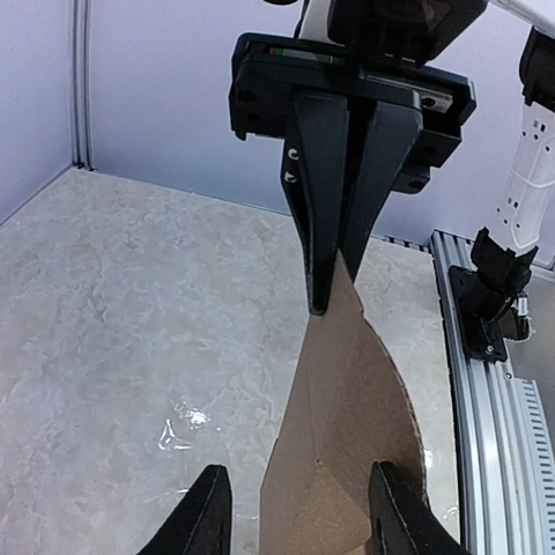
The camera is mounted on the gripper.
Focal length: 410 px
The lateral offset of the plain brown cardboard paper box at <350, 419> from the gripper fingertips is 0.6 inches right.
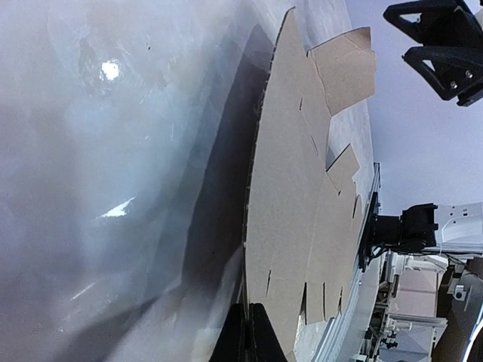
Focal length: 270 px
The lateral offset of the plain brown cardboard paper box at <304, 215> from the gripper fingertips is 1.9 inches right.
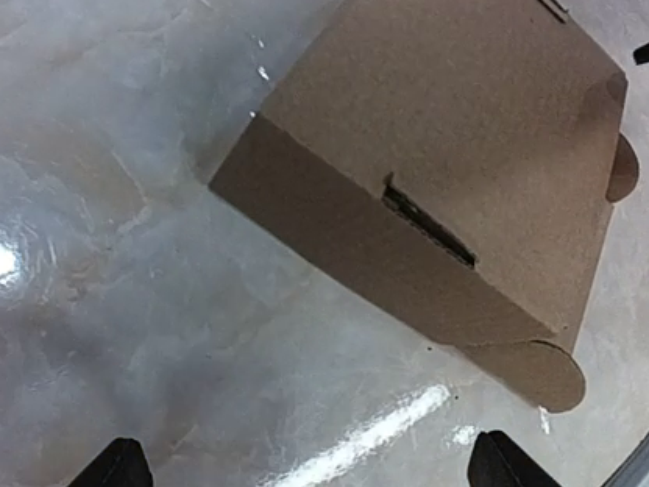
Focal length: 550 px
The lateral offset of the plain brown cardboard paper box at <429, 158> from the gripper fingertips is 1.2 inches right.
